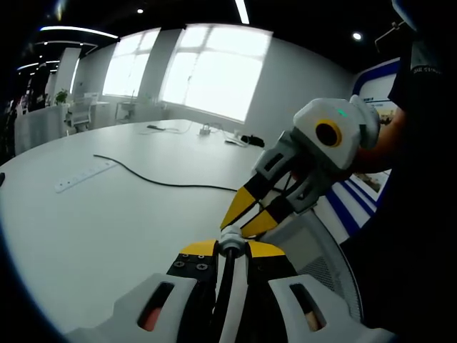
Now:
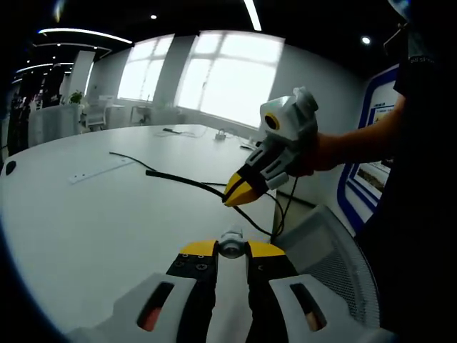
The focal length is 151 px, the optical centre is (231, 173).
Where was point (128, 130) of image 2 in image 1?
[113, 129]
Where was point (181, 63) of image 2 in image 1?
[166, 58]
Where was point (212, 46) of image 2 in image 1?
[198, 39]
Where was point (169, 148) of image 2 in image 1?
[153, 147]
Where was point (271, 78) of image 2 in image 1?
[257, 72]
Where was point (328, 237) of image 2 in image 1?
[312, 239]
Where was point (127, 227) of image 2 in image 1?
[116, 235]
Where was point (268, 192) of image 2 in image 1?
hidden
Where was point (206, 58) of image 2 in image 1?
[191, 52]
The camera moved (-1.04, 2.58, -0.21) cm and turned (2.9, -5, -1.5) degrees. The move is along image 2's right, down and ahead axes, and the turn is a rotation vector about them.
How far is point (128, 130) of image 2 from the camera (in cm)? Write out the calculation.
Same point in image 1: (113, 129)
Lens distortion: too large to triangulate
Depth ≈ 95.2 cm
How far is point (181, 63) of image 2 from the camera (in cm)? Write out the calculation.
Same point in image 1: (166, 58)
Lens distortion: too large to triangulate
Depth ≈ 245.3 cm
